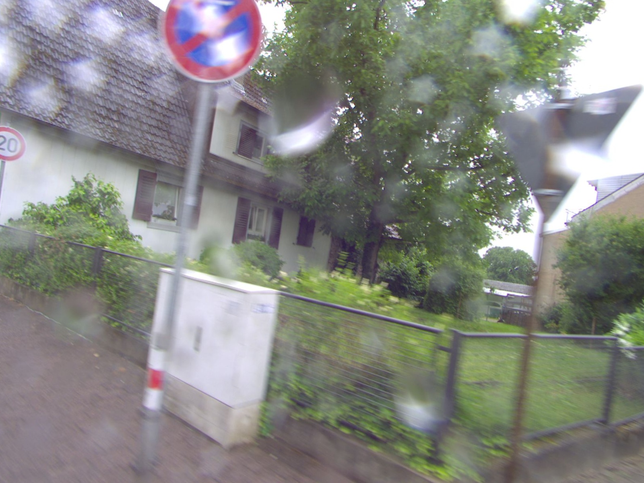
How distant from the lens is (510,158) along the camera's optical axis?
8.94ft

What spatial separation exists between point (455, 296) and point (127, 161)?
13.4 metres

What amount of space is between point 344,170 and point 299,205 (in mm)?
3042

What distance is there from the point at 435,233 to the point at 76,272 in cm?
976

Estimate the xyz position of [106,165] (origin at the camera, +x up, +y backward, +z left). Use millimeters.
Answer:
(1785, -9478, 5282)

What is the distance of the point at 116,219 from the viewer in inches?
337

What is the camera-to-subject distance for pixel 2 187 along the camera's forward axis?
7.10m

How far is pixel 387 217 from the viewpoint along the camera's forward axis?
13.3 m

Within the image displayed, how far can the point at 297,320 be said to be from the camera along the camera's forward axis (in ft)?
26.6

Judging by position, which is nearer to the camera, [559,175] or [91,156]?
[559,175]

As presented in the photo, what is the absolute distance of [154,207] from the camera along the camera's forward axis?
1081 centimetres

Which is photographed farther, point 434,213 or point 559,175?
point 434,213

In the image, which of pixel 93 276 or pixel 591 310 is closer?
pixel 93 276

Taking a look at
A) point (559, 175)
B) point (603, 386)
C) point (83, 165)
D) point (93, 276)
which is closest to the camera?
point (559, 175)

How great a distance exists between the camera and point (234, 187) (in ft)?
39.8

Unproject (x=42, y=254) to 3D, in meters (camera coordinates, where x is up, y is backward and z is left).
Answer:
(-0.20, -6.09, 4.47)

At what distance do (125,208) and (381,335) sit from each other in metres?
7.04

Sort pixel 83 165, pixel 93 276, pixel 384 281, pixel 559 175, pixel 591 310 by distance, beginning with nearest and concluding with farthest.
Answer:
1. pixel 559 175
2. pixel 93 276
3. pixel 83 165
4. pixel 591 310
5. pixel 384 281

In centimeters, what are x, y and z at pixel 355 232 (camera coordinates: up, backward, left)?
(30, -1355, -112)

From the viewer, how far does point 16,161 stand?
6954 mm

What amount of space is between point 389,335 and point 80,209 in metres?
7.06

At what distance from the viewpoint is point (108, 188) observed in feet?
27.9

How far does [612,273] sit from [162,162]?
618 inches
